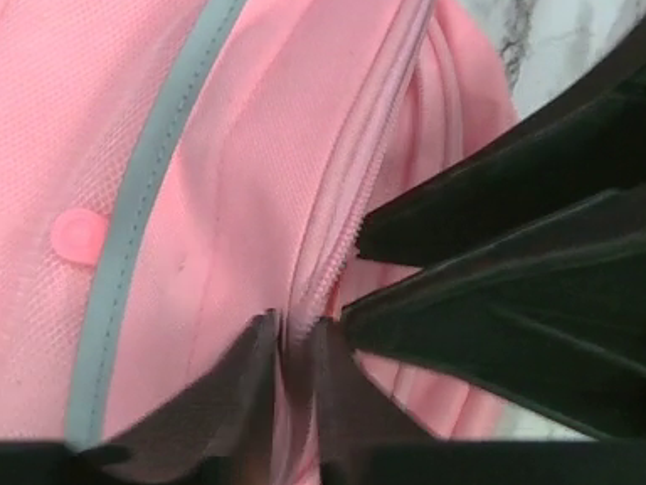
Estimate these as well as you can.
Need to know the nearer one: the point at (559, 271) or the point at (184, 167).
the point at (559, 271)
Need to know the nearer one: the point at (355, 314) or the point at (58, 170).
the point at (355, 314)
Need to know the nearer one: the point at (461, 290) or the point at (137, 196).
the point at (461, 290)
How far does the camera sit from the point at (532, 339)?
153mm
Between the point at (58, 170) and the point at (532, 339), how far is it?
146mm
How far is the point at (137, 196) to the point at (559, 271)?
121mm
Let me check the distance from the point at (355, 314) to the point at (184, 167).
72mm
